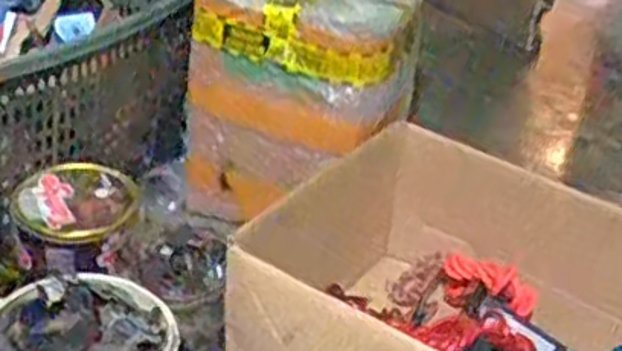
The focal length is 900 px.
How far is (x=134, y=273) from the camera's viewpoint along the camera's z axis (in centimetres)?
100.4

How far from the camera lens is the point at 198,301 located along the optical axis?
3.255ft

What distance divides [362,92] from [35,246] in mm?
437

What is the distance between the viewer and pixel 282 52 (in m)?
1.147

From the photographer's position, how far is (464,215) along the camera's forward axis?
1.166m

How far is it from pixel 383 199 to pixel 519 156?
60.1 centimetres

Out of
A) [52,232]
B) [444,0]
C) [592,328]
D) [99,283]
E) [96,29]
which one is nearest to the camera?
[99,283]

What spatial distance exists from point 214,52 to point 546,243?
0.486 meters

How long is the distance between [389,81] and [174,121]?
0.318 metres

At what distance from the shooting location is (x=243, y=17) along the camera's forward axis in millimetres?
1148

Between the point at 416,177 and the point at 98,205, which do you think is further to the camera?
the point at 416,177

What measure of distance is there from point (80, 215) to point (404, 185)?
42.1cm

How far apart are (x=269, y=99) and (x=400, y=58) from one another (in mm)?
236

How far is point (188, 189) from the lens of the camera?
127.7 centimetres

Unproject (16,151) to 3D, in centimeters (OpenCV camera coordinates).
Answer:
(-34.7, -2.8, 104.0)

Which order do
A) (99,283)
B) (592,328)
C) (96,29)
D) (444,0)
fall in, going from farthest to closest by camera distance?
(444,0), (96,29), (592,328), (99,283)

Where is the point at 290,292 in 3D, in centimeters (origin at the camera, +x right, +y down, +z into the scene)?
(-2.0, 11.2, 85.8)

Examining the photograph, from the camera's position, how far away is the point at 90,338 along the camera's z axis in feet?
2.617

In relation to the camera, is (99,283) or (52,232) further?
(52,232)

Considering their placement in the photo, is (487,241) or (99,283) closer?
(99,283)

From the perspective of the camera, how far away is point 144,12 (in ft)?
4.061

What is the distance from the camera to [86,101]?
1.259 m

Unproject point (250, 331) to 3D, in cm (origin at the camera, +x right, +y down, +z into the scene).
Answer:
(-6.2, 16.1, 92.0)
